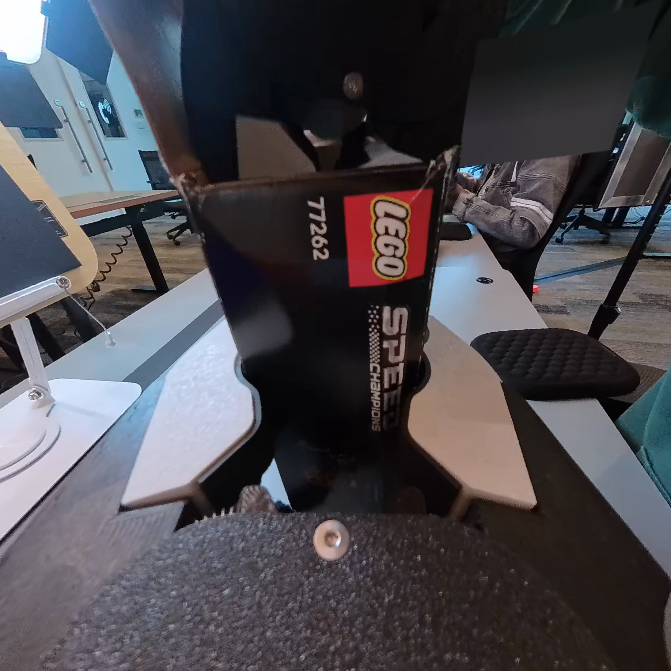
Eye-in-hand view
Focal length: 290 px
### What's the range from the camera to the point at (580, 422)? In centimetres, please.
Close to 32 centimetres.

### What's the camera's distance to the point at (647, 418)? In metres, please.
Its depth is about 0.29 metres.

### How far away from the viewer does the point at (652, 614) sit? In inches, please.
Its depth is about 2 inches.

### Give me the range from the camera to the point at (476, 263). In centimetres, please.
Approximately 74 centimetres.

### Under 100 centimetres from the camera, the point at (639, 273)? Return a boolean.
False

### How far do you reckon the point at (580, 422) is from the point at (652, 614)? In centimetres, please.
I get 35 centimetres.

